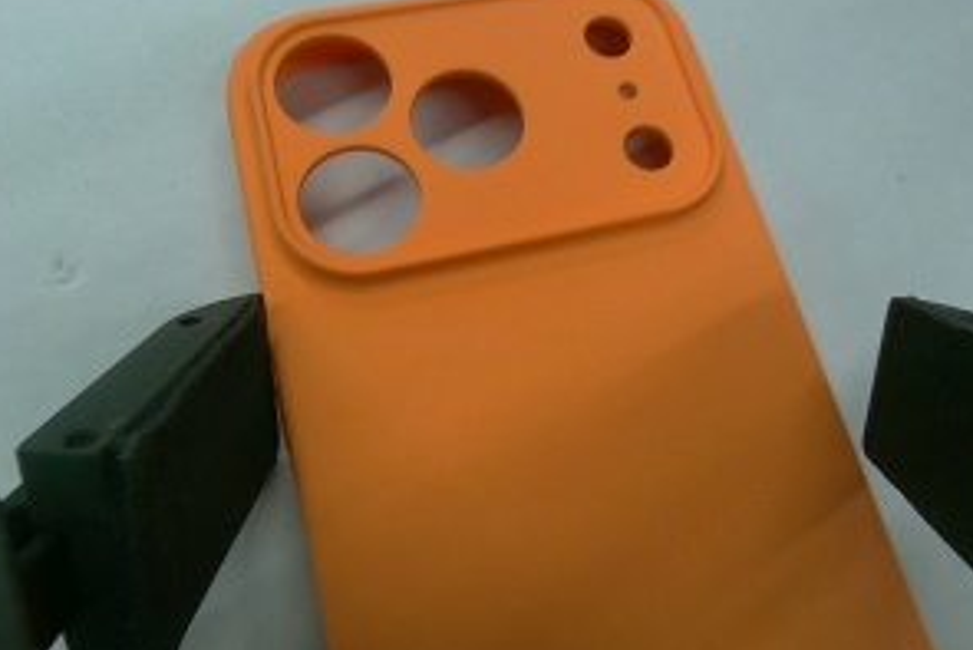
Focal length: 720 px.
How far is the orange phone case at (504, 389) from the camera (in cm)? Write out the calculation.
True size ≈ 7.3 cm
Edge pixels: (290, 431), (808, 330)
Apparent size = √((808 - 290)² + (431 - 330)²) = 528 px
Depth = focal length × true size / apparent size = 720 × 7.3 / 528 = 10.0 cm
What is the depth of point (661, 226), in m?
0.105
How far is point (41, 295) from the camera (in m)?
0.106
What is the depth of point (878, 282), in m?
0.120
